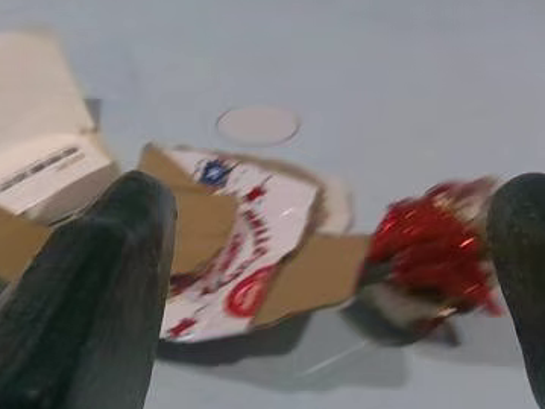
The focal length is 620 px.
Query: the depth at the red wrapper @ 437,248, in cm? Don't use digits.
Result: twenty-three centimetres
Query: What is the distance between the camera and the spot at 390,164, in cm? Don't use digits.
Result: thirty-four centimetres
